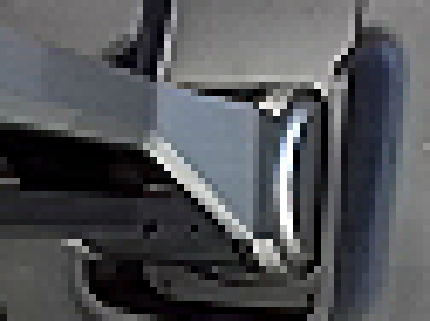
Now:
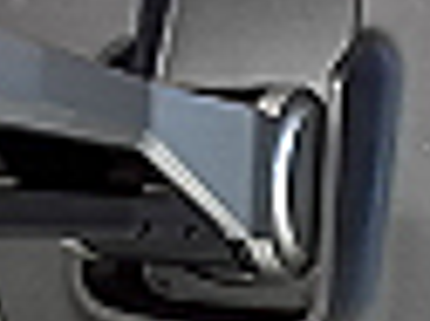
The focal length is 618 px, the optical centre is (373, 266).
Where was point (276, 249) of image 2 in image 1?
[280, 249]
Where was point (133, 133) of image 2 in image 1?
[138, 132]
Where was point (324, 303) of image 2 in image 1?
[327, 304]
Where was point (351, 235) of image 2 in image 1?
[355, 235]
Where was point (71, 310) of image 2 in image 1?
[74, 310]
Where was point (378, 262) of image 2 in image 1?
[382, 262]
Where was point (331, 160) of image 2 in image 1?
[334, 160]
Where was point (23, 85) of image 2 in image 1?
[29, 88]
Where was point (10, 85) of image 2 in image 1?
[16, 88]
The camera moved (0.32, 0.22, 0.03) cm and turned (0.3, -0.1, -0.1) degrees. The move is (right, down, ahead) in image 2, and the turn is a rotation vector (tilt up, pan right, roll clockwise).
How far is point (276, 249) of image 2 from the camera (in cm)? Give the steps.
Match in image 1: (280, 249)
Lens distortion: small
Without the rotation = (280, 249) rotated by (-0.3, 0.1, 0.1) degrees = (281, 252)
Disparity in x = 281 - 276 = 5 px, too small to triangulate
Depth by eye ≈ 37.2 cm
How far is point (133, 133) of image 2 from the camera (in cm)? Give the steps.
Match in image 1: (138, 132)
Lens distortion: small
Without the rotation = (138, 132) rotated by (-0.3, 0.1, 0.1) degrees = (140, 135)
Disparity in x = 140 - 133 = 7 px, too small to triangulate
Depth by eye ≈ 29.2 cm
